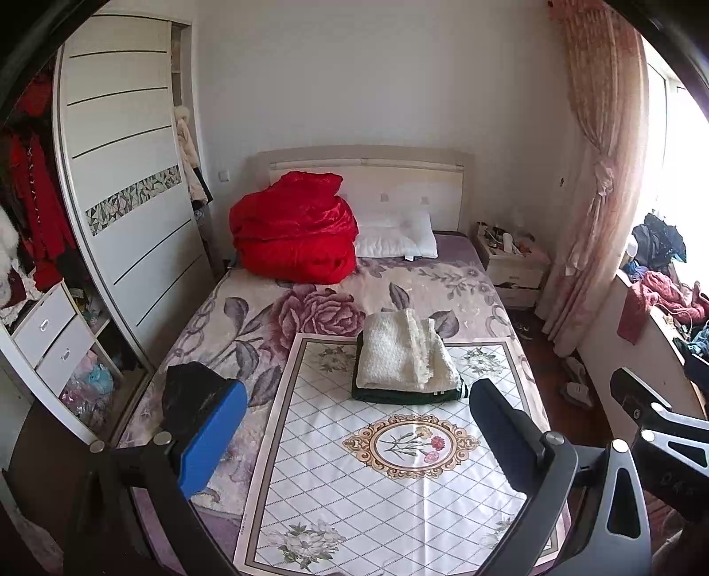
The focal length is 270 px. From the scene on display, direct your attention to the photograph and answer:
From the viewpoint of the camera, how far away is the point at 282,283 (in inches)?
46.81

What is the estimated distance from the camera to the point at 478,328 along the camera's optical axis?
0.925 metres

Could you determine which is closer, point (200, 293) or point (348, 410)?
point (348, 410)

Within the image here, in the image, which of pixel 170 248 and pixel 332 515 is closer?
pixel 332 515

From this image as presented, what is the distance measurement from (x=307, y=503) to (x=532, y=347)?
4.665 feet

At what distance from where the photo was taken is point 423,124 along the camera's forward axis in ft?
4.311

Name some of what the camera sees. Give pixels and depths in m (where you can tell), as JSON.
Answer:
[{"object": "folded cream knit garment", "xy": [406, 352], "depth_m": 0.747}, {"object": "red quilt", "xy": [295, 233], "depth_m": 1.073}, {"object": "white diamond-patterned mat", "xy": [377, 465], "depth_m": 0.545}, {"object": "white pillow", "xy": [395, 235], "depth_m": 1.395}, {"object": "wardrobe", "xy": [124, 200]}, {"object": "small black cloth", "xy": [191, 386], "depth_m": 0.686}]

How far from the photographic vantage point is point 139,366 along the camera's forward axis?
1130 mm

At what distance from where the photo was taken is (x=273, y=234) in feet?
3.501

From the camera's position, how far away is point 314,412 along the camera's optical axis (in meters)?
0.676

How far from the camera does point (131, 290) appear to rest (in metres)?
1.022

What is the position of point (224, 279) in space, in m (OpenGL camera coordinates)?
(-0.648, 0.097, -1.228)

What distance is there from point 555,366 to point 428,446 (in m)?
1.134

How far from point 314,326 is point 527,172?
164.0 cm

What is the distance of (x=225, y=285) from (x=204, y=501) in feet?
3.170

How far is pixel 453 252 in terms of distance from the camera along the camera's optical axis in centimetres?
139.2

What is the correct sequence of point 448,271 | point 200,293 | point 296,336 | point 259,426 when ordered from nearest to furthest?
point 259,426, point 296,336, point 448,271, point 200,293

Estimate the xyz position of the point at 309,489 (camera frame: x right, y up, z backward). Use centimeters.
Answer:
(-10.5, -42.3, -49.3)
